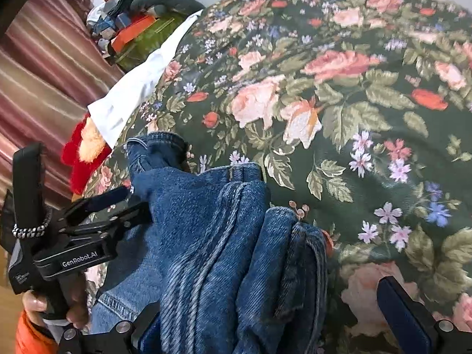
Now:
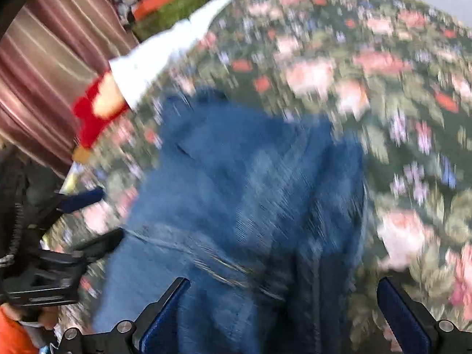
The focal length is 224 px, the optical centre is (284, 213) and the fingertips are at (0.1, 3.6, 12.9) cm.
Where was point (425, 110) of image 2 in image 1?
[399, 116]
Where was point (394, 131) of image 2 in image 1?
[353, 155]
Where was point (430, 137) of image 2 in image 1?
[408, 158]
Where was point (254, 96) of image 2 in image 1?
[205, 134]
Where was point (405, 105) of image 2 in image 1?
[369, 115]
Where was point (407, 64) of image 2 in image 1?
[374, 57]
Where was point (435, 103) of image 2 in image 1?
[413, 102]
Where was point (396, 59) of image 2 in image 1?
[361, 54]
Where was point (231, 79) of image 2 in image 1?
[186, 114]
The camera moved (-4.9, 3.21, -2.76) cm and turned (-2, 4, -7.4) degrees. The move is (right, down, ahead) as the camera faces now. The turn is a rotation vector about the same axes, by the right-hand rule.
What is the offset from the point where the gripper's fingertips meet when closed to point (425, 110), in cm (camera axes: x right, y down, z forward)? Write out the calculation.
In image 1: (399, 116)
Lens distortion: too large to triangulate
Depth by eye ≈ 14.5 cm
Right of the camera ≈ 11.8 cm
Down from the camera ≈ -8.6 cm
Offset = (right, down, depth) − fingertips = (11.8, -8.6, 14.5) − (0.1, 3.6, 12.9) = (11.7, -12.2, 1.6) cm
Would closing now pinch that exact spot? no
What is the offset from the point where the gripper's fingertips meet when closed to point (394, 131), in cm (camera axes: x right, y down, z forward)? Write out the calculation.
In image 1: (353, 155)
Lens distortion: too large to triangulate
Depth by eye ≈ 15.0 cm
Right of the camera ≈ 8.5 cm
Down from the camera ≈ -6.4 cm
Offset = (right, down, depth) − fingertips = (8.5, -6.4, 15.0) − (0.1, 3.6, 12.9) = (8.4, -10.0, 2.1) cm
Would closing now pinch that exact spot? no
